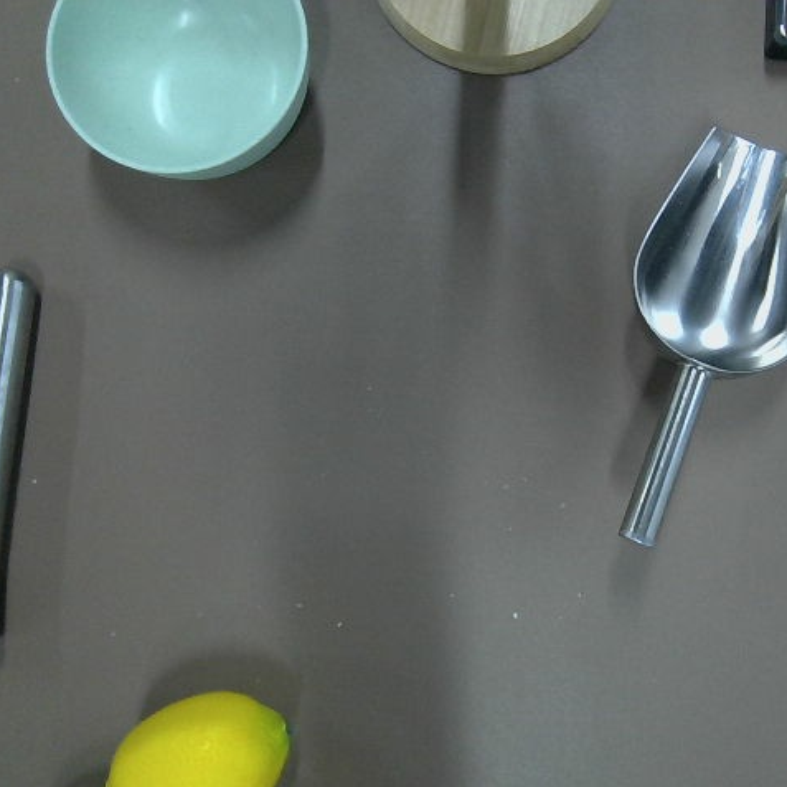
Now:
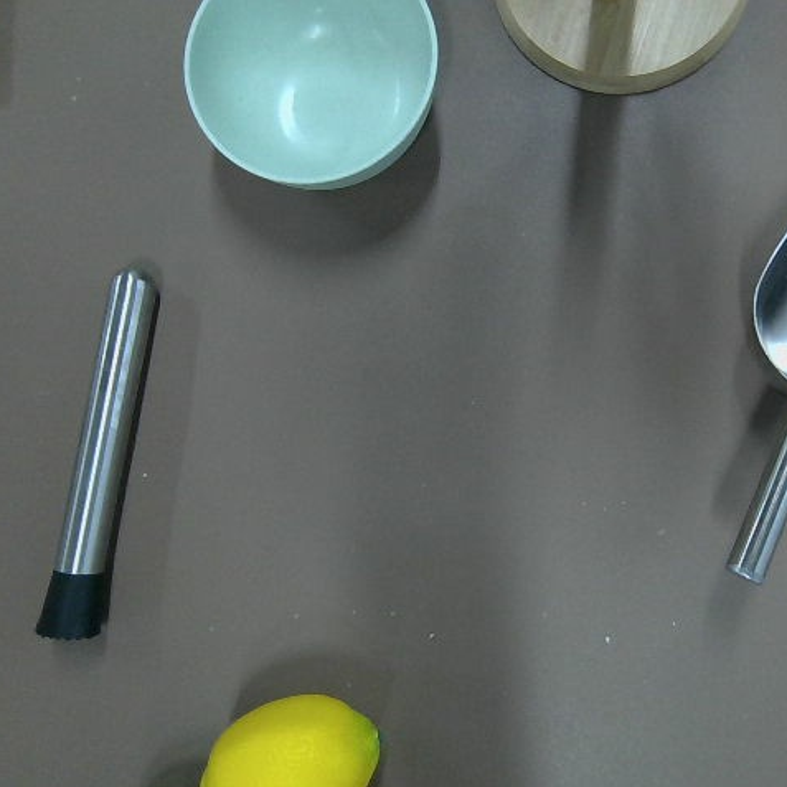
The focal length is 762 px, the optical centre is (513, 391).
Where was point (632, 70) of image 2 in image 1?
[510, 49]
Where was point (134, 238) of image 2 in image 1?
[10, 239]
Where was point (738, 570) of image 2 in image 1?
[630, 535]
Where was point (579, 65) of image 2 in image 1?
[458, 46]
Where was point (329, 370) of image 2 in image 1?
[220, 364]
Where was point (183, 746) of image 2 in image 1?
[92, 756]
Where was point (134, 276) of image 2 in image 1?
[10, 277]
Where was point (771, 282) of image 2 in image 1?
[652, 252]
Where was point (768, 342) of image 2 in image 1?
[651, 311]
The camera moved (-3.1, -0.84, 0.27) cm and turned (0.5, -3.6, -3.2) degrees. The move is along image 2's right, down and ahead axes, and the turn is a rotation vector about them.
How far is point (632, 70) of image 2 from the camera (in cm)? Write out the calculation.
In image 1: (510, 49)
Lens distortion: small
With the camera's turn undone = (510, 49) rotated by (-0.5, 3.6, 3.2) degrees = (577, 58)
Parallax in x = 577 - 632 = -55 px
Pixels from centre = 577 - 513 = 64 px
Depth = (focal length * move right - pixels from centre * move ahead) / parallax = (762 * (-3.1) - 64 * 0.27) / (-55) = (-2362.2 - 17.28) / (-55) = -2379.48 / (-55) = 43.3 cm
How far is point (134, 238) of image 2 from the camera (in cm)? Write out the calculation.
In image 1: (10, 239)
Lens distortion: small
With the camera's turn undone = (10, 239) rotated by (-0.5, 3.6, 3.2) degrees = (85, 226)
Parallax in x = 85 - 134 = -49 px
Pixels from centre = 85 - 513 = -428 px
Depth = (focal length * move right - pixels from centre * move ahead) / parallax = (762 * (-3.1) - (-428) * 0.27) / (-49) = (-2362.2 - (-115.56)) / (-49) = -2246.64 / (-49) = 45.8 cm
